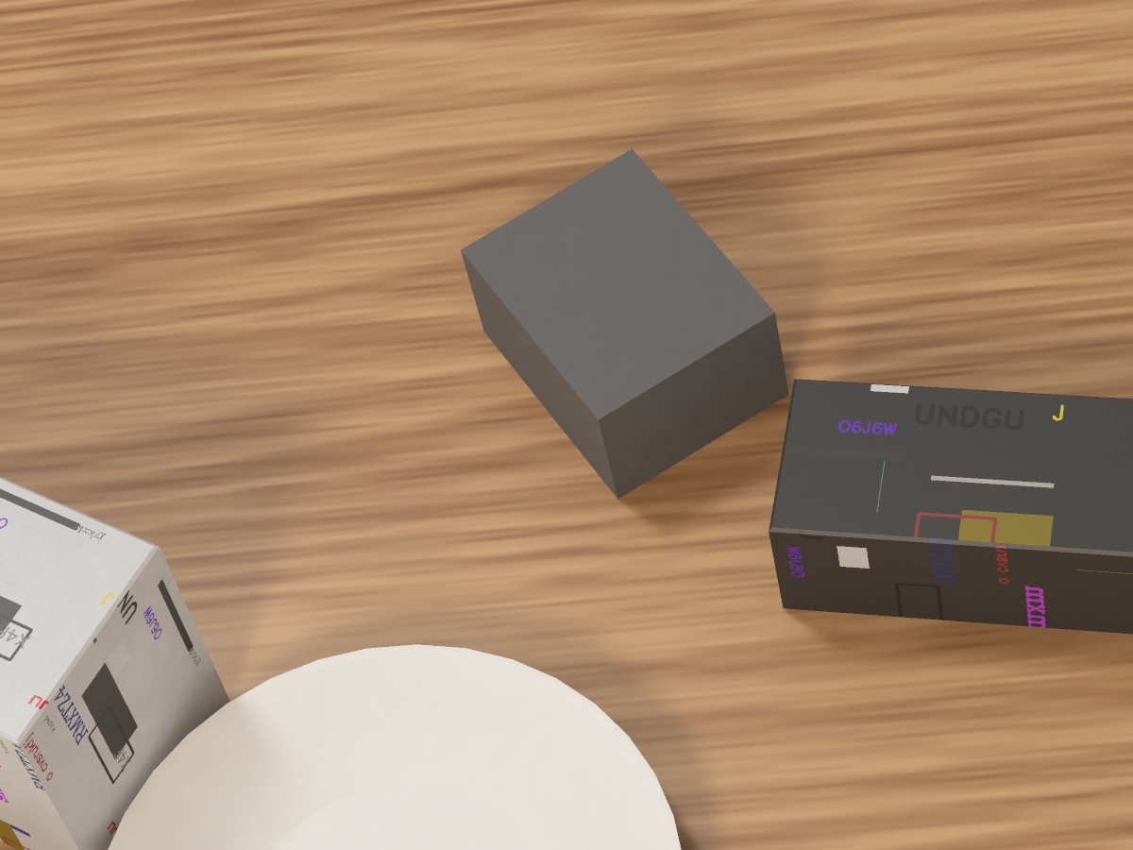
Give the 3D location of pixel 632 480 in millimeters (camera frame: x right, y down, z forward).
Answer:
(17, 14, 888)

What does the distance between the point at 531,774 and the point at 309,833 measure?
0.184ft

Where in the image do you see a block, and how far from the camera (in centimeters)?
(627, 322), 87.7 centimeters

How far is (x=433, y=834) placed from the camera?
84.0 cm

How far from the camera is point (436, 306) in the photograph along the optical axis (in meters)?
0.93

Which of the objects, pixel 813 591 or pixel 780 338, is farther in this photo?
pixel 780 338

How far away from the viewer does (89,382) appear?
937 mm

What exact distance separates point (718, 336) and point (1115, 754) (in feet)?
0.47

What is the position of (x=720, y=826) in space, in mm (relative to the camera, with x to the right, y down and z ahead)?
(37, 96, 834)

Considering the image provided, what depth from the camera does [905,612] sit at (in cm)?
85.6

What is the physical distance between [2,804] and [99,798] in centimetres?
2.4

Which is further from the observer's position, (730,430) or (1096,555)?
(730,430)

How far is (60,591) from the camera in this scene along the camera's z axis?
809 mm

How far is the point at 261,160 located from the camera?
0.97 m

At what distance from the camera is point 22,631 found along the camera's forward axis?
805mm

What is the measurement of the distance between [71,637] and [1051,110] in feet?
1.02

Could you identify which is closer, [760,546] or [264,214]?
[760,546]

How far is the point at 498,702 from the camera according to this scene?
845mm
